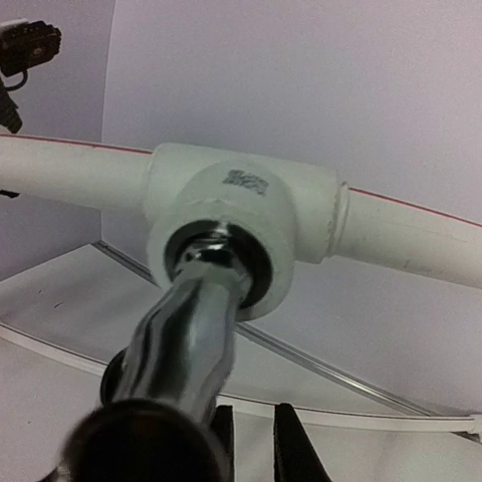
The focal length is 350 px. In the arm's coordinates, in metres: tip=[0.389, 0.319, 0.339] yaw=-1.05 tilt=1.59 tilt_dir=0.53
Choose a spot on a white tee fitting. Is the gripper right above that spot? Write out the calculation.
White tee fitting: at (242, 196)
Spot straight below the gripper: below the picture
Gap right in the picture ≈ -0.016 m
Gap up in the picture ≈ 0.017 m
Picture right, in the arm's axes = (cos(yaw), sin(yaw)) = (cos(-1.05), sin(-1.05)) = (0.498, -0.867)
Picture up, in the arm's axes = (-sin(yaw), cos(yaw)) = (0.867, 0.498)
Move = gap right × picture right + gap up × picture up = -0.016 × (0.498, -0.867) + 0.017 × (0.867, 0.498) = (0.007, 0.022) m
Goal = tip + move = (0.389, 0.319) + (0.007, 0.022) = (0.396, 0.341) m
Distance to move = √(0.007² + 0.022²) = 0.023 m
Lined up (within 0.02 m)? 0.023 ≥ 0.02, so no
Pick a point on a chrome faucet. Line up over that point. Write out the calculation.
Chrome faucet: at (197, 321)
Spot straight below the gripper: below the picture
Gap right in the picture ≈ -0.020 m
Gap up in the picture ≈ -0.013 m (as if seen from straight overhead; perspective puts the point's pixel above the landing spot)
Picture right, in the arm's axes = (cos(yaw), sin(yaw)) = (cos(-1.05), sin(-1.05)) = (0.498, -0.867)
Picture up, in the arm's axes = (-sin(yaw), cos(yaw)) = (0.867, 0.498)
Move = gap right × picture right + gap up × picture up = -0.020 × (0.498, -0.867) + (-0.013) × (0.867, 0.498) = (-0.021, 0.011) m
Goal = tip + move = (0.389, 0.319) + (-0.021, 0.011) = (0.368, 0.330) m
Distance to move = √((-0.021)² + 0.011²) = 0.024 m
Already lined up (within 0.02 m)? 0.024 ≥ 0.02, so no
